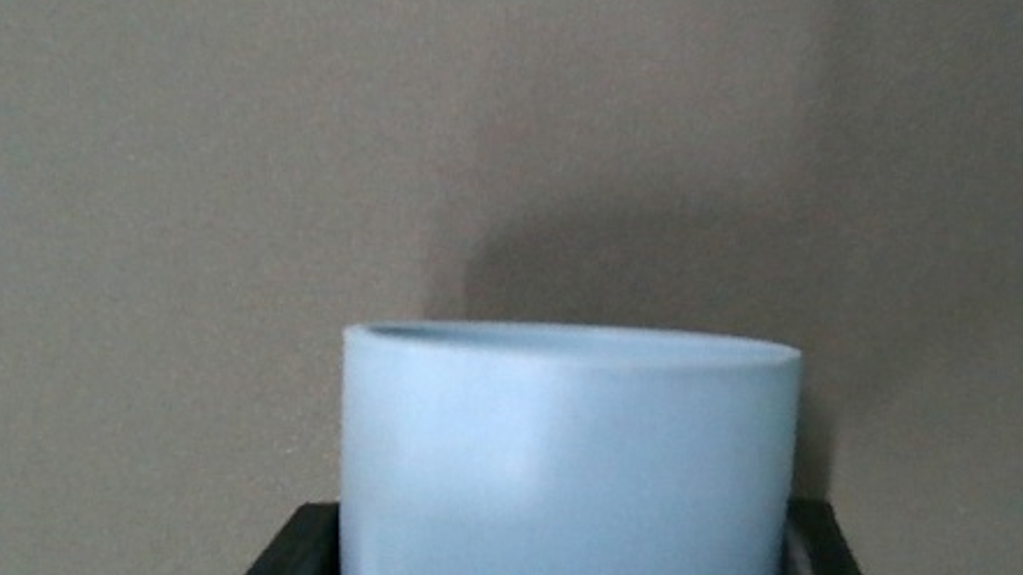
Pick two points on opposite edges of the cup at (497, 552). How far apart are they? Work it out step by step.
Physical span ~ 6.4 cm
Edges: (342, 552), (780, 552)
Span in the image = 780 - 342 = 438 px
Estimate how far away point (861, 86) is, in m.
0.187
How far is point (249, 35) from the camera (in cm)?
19.2
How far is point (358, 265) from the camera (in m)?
0.191
